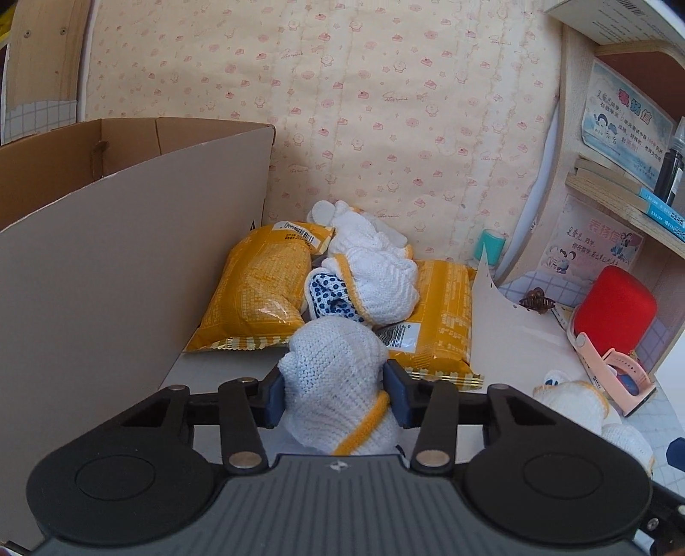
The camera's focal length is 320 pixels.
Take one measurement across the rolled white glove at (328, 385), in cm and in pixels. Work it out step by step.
Actual size ≈ 3.9 cm
Edges: (284, 390), (382, 381)
Apparent size = sqrt((382 - 284)^2 + (390 - 381)^2) = 98 px
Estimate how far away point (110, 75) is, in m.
0.249
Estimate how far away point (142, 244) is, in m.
0.113
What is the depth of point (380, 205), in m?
0.316
